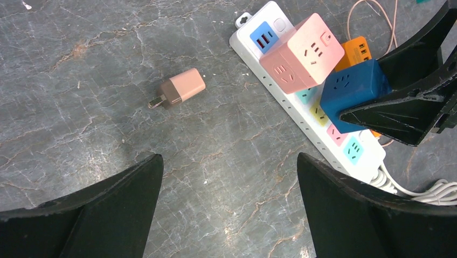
1. Suppose someone insists the white power strip at (354,153) is not closer to the camera than the small tan charger at (181,87). Are they right or wrong?
right
2. Considering only the small tan charger at (181,87) and the white power strip at (354,153), is the small tan charger at (181,87) in the foreground or the background?
the foreground
3. With 12 o'clock as straight ahead, which is closer to the direction of the pink cube at (302,58) for a viewer in front of the camera looking back at it: 9 o'clock or 3 o'clock?
9 o'clock
4. Which is horizontally closer to the left edge of the image, the pink cube at (302,58) or the small tan charger at (181,87)?
the small tan charger
5. If the image were flipped so that left becomes right, which side of the white power strip at (354,153) would the small tan charger at (181,87) be on, right or left?
right
